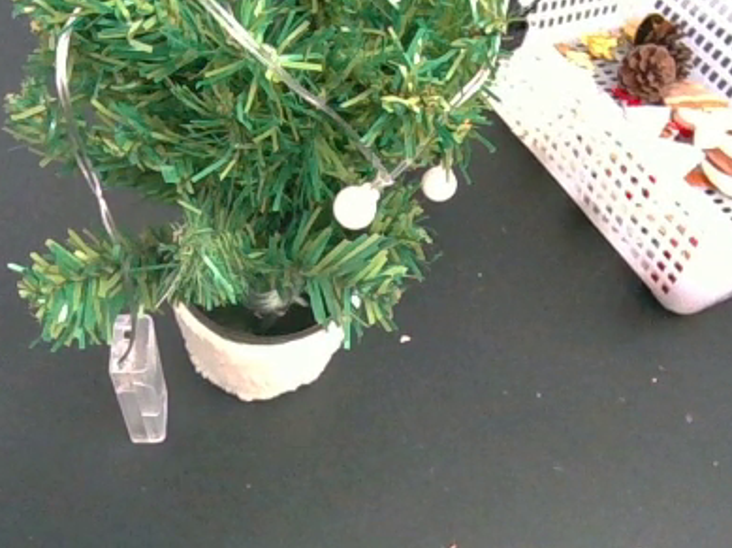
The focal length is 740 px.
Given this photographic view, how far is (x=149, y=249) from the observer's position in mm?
289

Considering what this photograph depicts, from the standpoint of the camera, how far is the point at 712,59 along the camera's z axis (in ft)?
2.045

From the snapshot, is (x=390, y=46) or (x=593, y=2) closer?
(x=390, y=46)

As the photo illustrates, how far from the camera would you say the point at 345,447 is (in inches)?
15.90

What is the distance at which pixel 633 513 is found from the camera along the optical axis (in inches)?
16.03

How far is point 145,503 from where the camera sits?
366 millimetres

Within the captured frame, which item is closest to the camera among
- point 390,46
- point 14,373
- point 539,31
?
point 390,46

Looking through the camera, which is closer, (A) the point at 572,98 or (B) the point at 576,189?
(A) the point at 572,98

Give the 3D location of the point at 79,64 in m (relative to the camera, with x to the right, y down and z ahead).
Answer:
(-0.097, -0.070, 0.254)

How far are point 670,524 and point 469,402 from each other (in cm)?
13.0

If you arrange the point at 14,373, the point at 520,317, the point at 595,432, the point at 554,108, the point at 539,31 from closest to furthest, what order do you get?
the point at 14,373 → the point at 595,432 → the point at 520,317 → the point at 554,108 → the point at 539,31

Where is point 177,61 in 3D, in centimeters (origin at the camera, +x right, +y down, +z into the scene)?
(-6.0, -6.8, 24.2)

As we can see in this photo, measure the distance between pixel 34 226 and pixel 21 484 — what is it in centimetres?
17.2

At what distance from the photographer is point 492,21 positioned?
0.246 meters

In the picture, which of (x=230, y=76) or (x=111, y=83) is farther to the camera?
(x=111, y=83)

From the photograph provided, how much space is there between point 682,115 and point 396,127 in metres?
0.448

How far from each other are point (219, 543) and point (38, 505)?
0.093 meters

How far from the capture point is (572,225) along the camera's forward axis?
538 mm

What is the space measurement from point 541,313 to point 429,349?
0.083m

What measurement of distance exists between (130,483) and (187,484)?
29 mm

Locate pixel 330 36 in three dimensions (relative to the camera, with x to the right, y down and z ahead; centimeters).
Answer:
(-1.1, -7.2, 23.3)

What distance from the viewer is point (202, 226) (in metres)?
0.261

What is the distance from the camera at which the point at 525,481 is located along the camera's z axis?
409 mm
